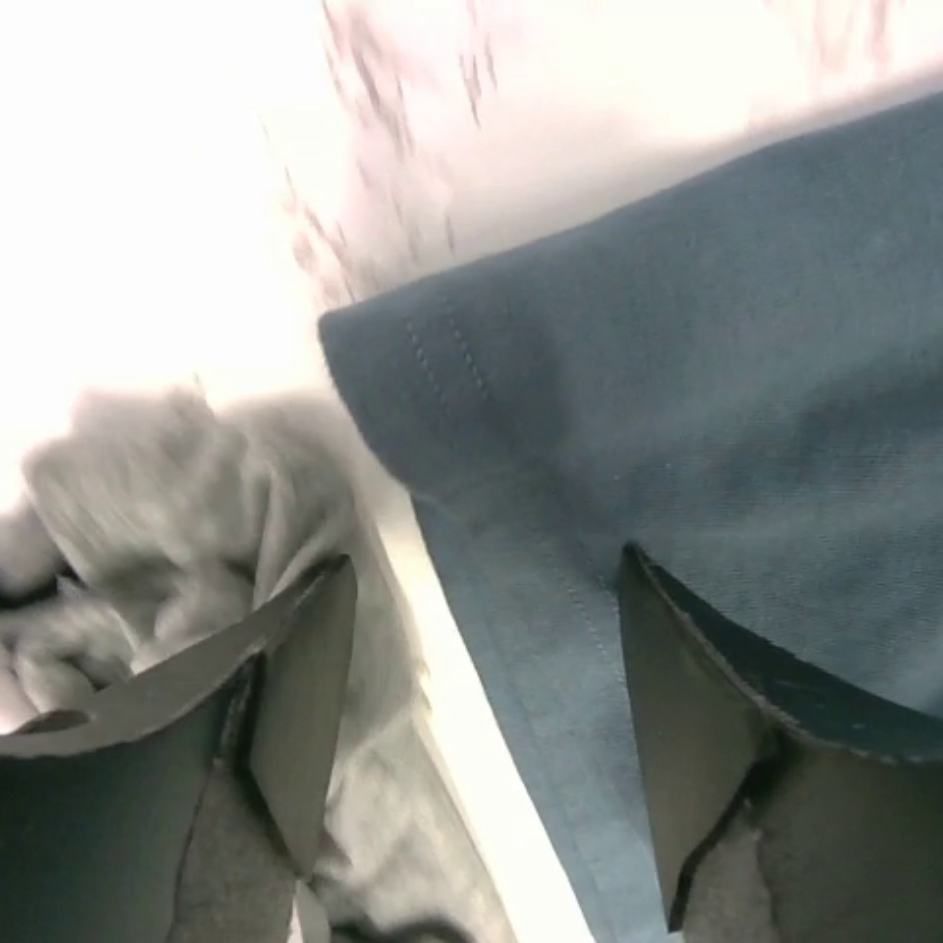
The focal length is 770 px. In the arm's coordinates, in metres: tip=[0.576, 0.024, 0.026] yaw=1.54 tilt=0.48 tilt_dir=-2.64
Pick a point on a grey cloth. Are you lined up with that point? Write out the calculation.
Grey cloth: at (810, 374)
Where the gripper would land: (491, 555)
Offset right in the picture: about 0.053 m
Offset up in the picture: about 0.042 m
Picture right, in the arm's axes = (cos(yaw), sin(yaw)) = (cos(1.54), sin(1.54)) = (0.031, 1.000)
Picture up, in the arm's axes = (-sin(yaw), cos(yaw)) = (-1.000, 0.031)
Move = offset right * picture right + offset up * picture up = 0.053 * (0.031, 1.000) + 0.042 * (-1.000, 0.031) = (-0.040, 0.054) m
Target = tip + move = (0.576, 0.024) + (-0.040, 0.054) = (0.536, 0.078) m
Distance to move = sqrt((-0.040)^2 + 0.054^2) = 0.067 m
Lined up (within 0.02 m)? 0.067 >= 0.02, so no
